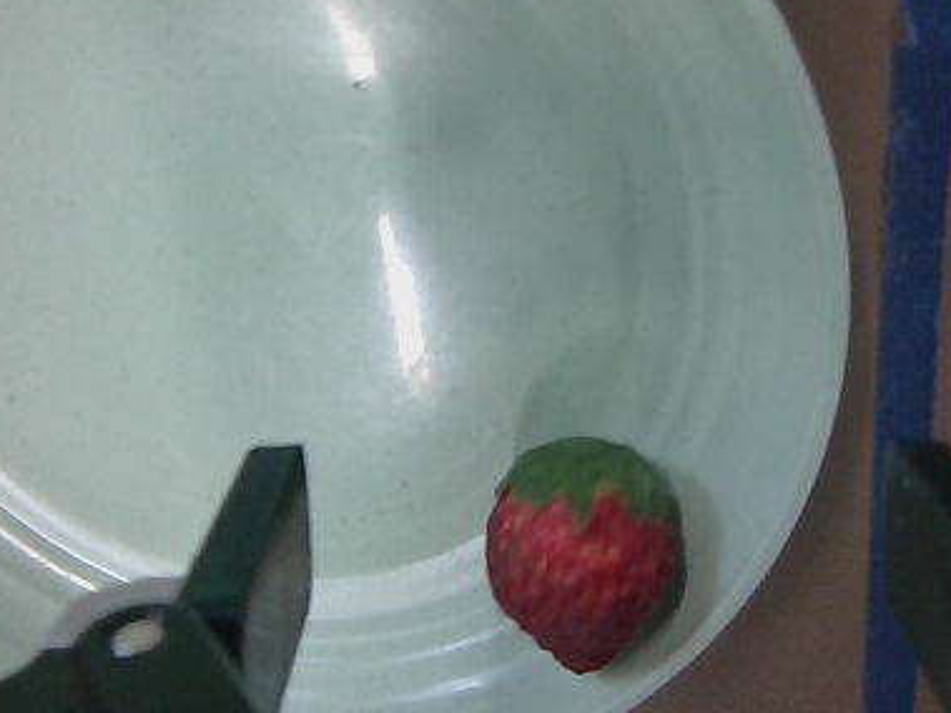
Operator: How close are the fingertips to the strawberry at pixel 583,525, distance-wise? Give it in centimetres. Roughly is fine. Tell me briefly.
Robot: From the fingertips, the distance to the strawberry at pixel 583,525 comes to 3 cm.
